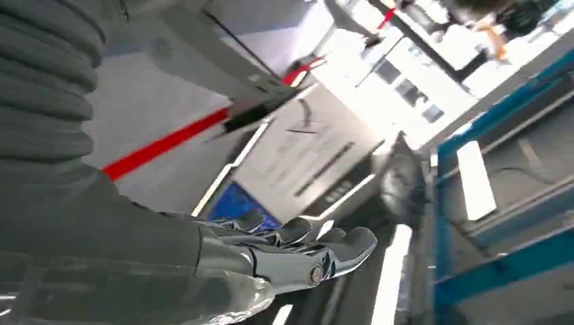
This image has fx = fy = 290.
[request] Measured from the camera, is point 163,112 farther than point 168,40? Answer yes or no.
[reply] Yes
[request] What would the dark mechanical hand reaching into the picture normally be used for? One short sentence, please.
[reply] It is normally used for gripping and handling objects.
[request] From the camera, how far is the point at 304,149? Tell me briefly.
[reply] About 546 cm.
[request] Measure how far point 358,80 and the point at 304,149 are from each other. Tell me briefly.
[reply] About 166 cm apart.
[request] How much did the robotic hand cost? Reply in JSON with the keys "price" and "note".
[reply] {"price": null, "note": "The photo can't show what the hand cost."}
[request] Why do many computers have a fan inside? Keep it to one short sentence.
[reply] The fan moves air over hot parts such as the processor to keep them from overheating.
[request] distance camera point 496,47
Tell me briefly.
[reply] Maybe 152 cm.
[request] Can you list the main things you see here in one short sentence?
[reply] I can see a dark robotic hand and sleeve, a red stripe on a grey surface, a pale panel with dark markings, blue beams and bright windows.
